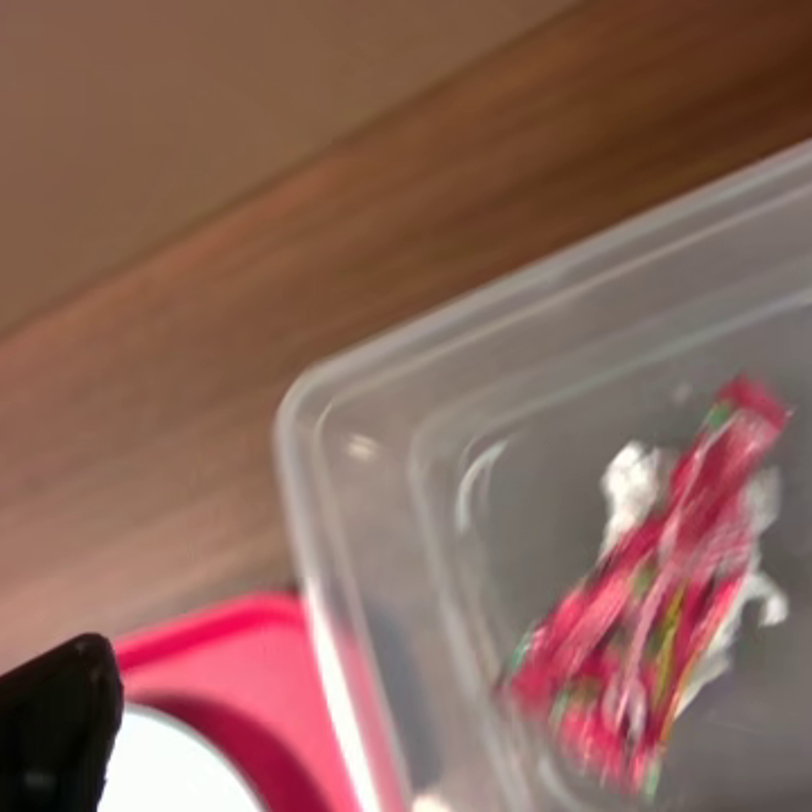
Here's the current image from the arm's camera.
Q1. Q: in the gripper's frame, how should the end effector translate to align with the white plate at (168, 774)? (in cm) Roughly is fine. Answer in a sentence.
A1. The horizontal and vertical correction to target the white plate is 12 cm to the left and 18 cm down.

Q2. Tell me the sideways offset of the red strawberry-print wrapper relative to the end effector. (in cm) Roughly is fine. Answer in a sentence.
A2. The side offset from the fingertips to the red strawberry-print wrapper works out to 4 cm to the right.

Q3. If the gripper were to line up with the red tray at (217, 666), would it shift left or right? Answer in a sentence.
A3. For alignment with the red tray, the direction of travel is left.

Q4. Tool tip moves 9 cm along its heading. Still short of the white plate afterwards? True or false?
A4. True.

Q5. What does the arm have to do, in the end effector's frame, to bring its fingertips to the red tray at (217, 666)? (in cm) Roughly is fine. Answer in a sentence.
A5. The TCP reaches the red tray at (217, 666) after a tool-frame translation of 11 cm to the left, 16 cm down and 17 cm forward.

